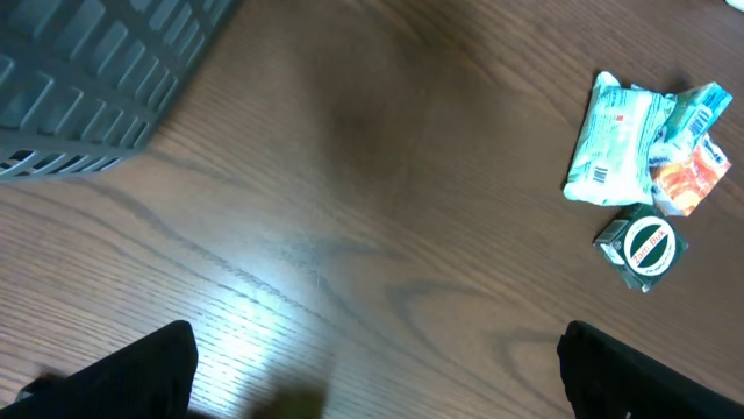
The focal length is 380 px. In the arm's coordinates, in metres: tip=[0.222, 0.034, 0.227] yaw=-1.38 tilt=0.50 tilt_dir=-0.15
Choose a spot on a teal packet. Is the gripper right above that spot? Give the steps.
Teal packet: pixel (616, 153)
Where the gripper would land: (325, 251)
Error right in the image ~ 0.260 m
Error up in the image ~ 0.089 m
Image right, in the arm's axes = (cos(yaw), sin(yaw)) = (cos(-1.38), sin(-1.38)) = (0.190, -0.982)
Image up, in the arm's axes = (-sin(yaw), cos(yaw)) = (0.982, 0.190)
Move = error right * image right + error up * image up = 0.260 * (0.190, -0.982) + 0.089 * (0.982, 0.190) = (0.137, -0.238) m
Target = tip + move = (0.222, 0.034) + (0.137, -0.238) = (0.359, -0.204) m
Distance to move = sqrt(0.137**2 + (-0.238)**2) = 0.275 m
Lined up (within 0.02 m)? 0.275 >= 0.02, so no
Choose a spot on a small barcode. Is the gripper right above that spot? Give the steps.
Small barcode: pixel (601, 175)
Where the gripper would land: (325, 251)
Error right in the image ~ 0.248 m
Error up in the image ~ 0.069 m
Image right, in the arm's axes = (cos(yaw), sin(yaw)) = (cos(-1.38), sin(-1.38)) = (0.190, -0.982)
Image up, in the arm's axes = (-sin(yaw), cos(yaw)) = (0.982, 0.190)
Move = error right * image right + error up * image up = 0.248 * (0.190, -0.982) + 0.069 * (0.982, 0.190) = (0.115, -0.230) m
Target = tip + move = (0.222, 0.034) + (0.115, -0.230) = (0.337, -0.196) m
Distance to move = sqrt(0.115**2 + (-0.230)**2) = 0.257 m
Lined up (within 0.02 m)? 0.257 >= 0.02, so no
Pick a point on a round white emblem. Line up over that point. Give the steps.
Round white emblem: pixel (650, 243)
Where the gripper would land: (325, 251)
Error right in the image ~ 0.303 m
Error up in the image ~ 0.006 m
Image right, in the arm's axes = (cos(yaw), sin(yaw)) = (cos(-1.38), sin(-1.38)) = (0.190, -0.982)
Image up, in the arm's axes = (-sin(yaw), cos(yaw)) = (0.982, 0.190)
Move = error right * image right + error up * image up = 0.303 * (0.190, -0.982) + 0.006 * (0.982, 0.190) = (0.063, -0.296) m
Target = tip + move = (0.222, 0.034) + (0.063, -0.296) = (0.285, -0.262) m
Distance to move = sqrt(0.063**2 + (-0.296)**2) = 0.303 m
Lined up already (within 0.02 m)? 0.303 >= 0.02, so no
